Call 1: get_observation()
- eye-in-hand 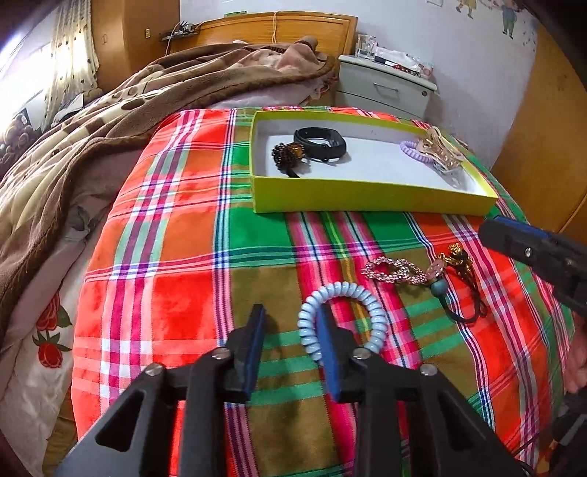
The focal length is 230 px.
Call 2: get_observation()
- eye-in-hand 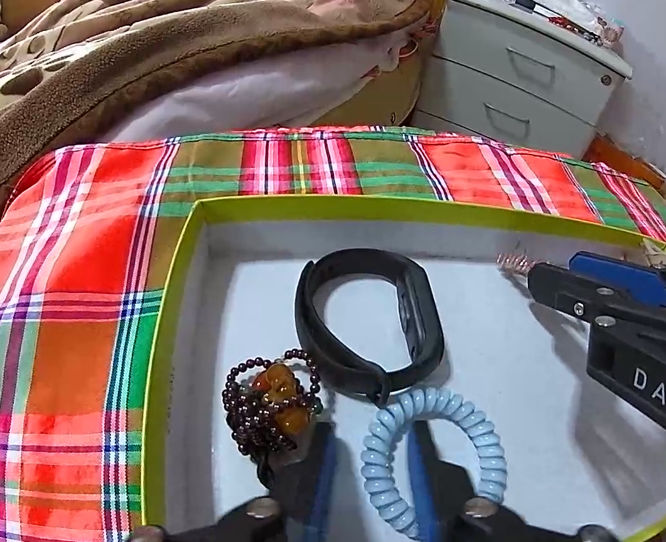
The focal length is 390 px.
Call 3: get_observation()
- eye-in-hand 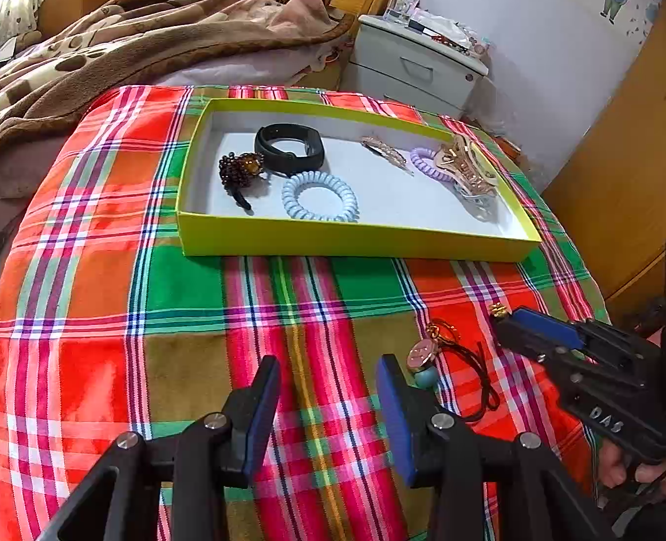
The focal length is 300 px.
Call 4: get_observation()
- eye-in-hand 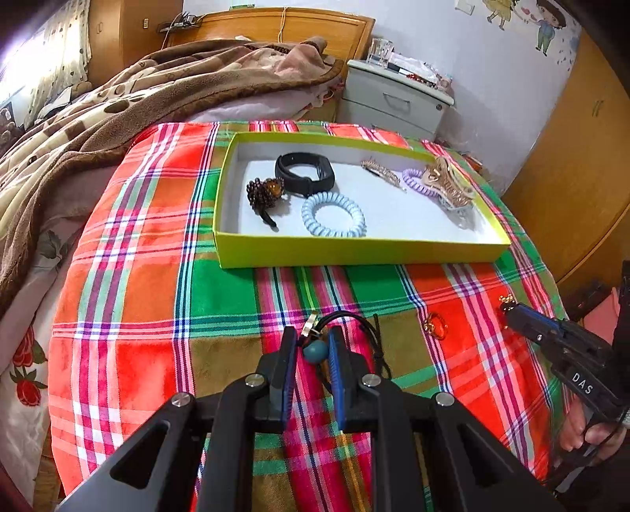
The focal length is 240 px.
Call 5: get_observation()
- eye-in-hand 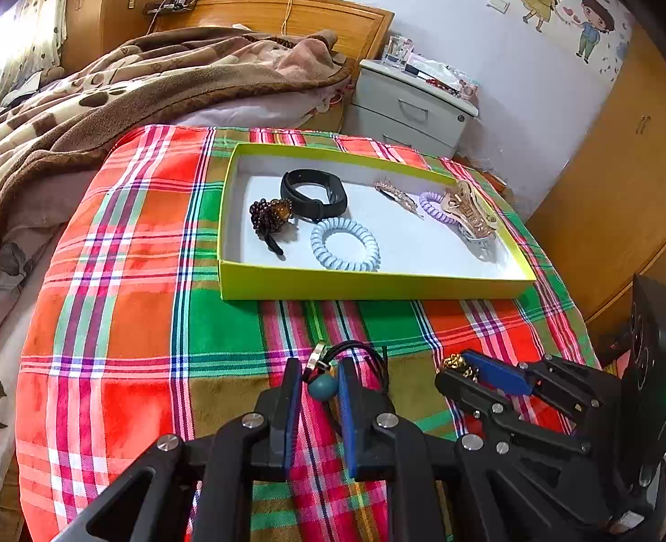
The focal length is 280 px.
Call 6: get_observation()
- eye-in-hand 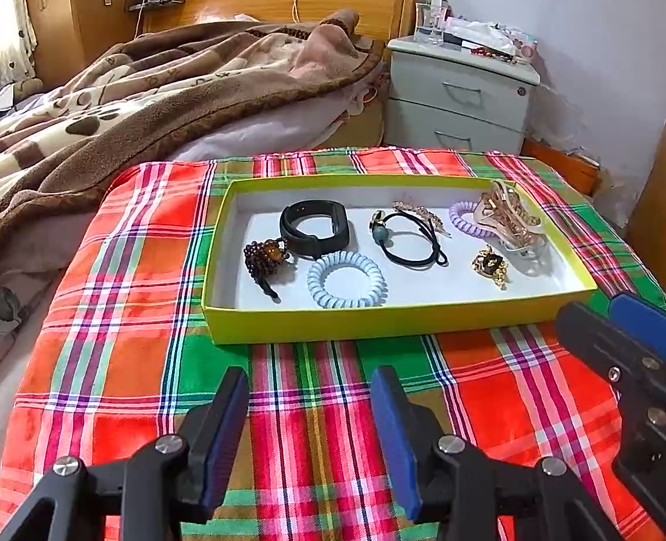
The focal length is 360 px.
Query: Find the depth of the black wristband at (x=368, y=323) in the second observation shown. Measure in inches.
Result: 6.2in
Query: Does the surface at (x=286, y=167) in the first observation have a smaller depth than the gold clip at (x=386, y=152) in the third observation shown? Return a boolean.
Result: true
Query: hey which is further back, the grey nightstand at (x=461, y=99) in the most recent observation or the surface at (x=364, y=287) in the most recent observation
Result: the grey nightstand at (x=461, y=99) in the most recent observation
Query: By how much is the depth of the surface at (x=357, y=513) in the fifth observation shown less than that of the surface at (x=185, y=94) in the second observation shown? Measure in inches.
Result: 9.7in
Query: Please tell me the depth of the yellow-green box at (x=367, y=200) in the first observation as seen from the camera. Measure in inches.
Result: 6.7in
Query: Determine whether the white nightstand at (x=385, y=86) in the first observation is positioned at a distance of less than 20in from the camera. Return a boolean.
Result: false
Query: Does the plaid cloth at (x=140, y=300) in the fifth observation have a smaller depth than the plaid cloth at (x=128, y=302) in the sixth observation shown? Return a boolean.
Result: true
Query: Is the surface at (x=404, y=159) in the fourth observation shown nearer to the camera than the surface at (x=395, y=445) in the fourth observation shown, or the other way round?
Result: the surface at (x=395, y=445) in the fourth observation shown
